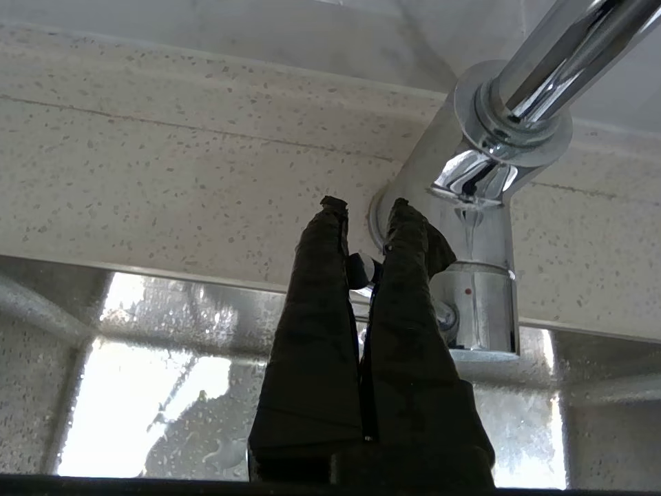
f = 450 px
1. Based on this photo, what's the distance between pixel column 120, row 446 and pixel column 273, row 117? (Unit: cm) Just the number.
32.3
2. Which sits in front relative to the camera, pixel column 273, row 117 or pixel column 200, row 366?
pixel column 273, row 117
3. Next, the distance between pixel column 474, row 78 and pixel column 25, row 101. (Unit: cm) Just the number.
25.1
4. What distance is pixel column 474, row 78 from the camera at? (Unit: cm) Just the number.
19.2
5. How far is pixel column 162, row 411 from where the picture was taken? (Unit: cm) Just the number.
40.7
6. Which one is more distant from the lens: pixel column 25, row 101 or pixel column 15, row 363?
pixel column 15, row 363
